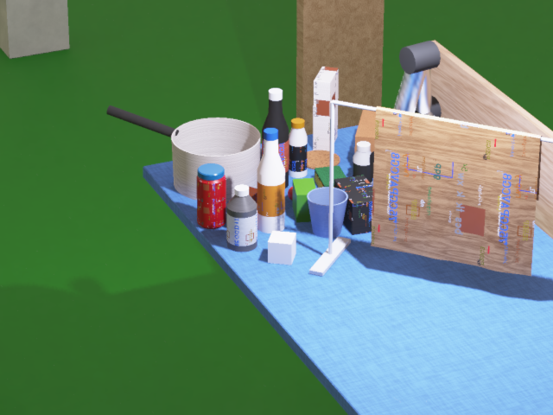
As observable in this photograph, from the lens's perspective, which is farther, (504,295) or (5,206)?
(5,206)

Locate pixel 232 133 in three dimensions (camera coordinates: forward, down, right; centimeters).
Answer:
(494.3, -16.8, -9.9)

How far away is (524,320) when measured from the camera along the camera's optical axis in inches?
171.61

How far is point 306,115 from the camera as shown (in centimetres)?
618.1

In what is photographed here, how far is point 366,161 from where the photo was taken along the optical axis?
4.837 metres

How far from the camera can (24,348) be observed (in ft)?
19.138

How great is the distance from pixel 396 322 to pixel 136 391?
145.2 cm

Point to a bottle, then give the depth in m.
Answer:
(297, 149), 4.889 m

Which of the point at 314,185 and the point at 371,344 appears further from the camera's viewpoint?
the point at 314,185

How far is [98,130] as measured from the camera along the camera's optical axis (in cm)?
704.3

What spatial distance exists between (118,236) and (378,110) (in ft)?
7.059

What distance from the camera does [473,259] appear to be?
4.433 meters

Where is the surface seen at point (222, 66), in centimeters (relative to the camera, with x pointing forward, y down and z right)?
(750.7, -48.9, -18.7)

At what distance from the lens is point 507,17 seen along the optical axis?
789.8 centimetres

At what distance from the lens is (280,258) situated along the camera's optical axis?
14.951ft

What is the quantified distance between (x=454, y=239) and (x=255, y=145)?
59.4 centimetres

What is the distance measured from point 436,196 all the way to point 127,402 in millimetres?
1486

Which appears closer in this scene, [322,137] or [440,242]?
[440,242]
